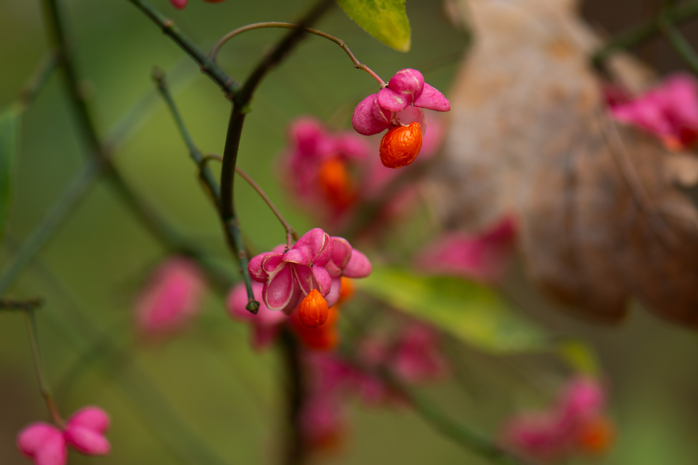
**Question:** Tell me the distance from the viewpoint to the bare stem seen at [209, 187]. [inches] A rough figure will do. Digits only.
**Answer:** 4

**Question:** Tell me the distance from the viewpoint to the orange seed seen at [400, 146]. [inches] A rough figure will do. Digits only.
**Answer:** 4

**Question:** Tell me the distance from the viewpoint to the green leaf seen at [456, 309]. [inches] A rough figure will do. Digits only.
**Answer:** 6

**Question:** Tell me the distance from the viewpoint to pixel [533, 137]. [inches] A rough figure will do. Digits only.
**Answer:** 6

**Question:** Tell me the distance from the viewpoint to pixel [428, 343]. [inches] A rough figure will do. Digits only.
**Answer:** 7

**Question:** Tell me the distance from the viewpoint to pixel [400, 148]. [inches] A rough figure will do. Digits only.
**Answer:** 4

